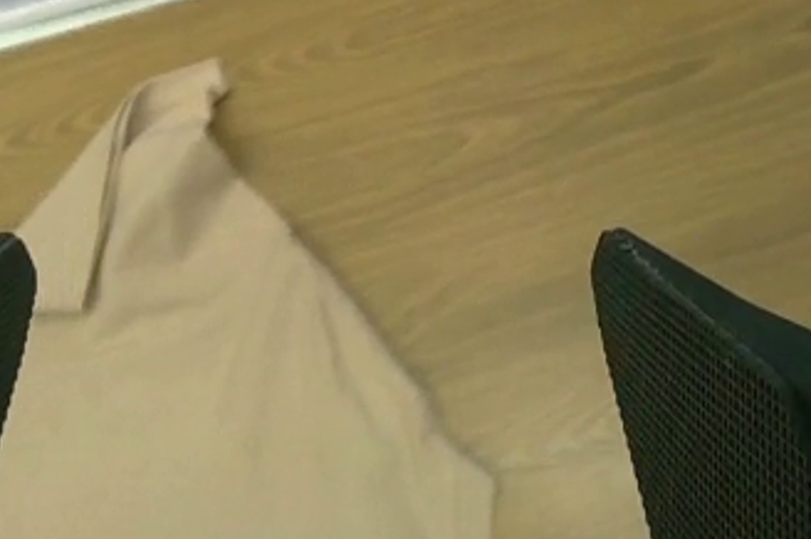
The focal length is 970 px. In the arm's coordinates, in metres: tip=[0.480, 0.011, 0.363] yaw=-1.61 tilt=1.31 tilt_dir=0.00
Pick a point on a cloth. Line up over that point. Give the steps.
Cloth: at (236, 517)
Spot straight below the gripper: (431, 474)
Gap right in the picture ≈ -0.093 m
Gap up in the picture ≈ -0.018 m
Picture right, in the arm's axes = (cos(yaw), sin(yaw)) = (cos(-1.61), sin(-1.61)) = (-0.039, -0.999)
Picture up, in the arm's axes = (-sin(yaw), cos(yaw)) = (0.999, -0.039)
Move = gap right × picture right + gap up × picture up = -0.093 × (-0.039, -0.999) + (-0.018) × (0.999, -0.039) = (-0.014, 0.094) m
Target = tip + move = (0.480, 0.011) + (-0.014, 0.094) = (0.466, 0.105) m
Distance to move = √((-0.014)² + 0.094²) = 0.095 m
Already lined up (within 0.02 m)? 0.095 ≥ 0.02, so no
